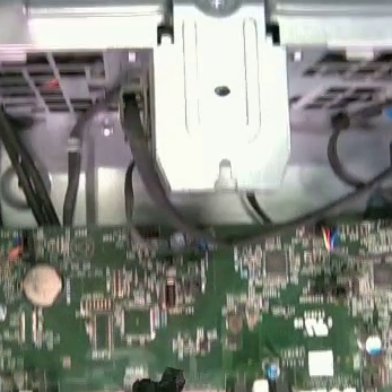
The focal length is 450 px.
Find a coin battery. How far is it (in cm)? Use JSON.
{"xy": [42, 285], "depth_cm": 23.0}
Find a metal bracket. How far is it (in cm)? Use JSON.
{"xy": [222, 105], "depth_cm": 16.0}
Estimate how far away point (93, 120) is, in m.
0.251
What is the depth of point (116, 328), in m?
0.236
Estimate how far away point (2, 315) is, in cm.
23.4
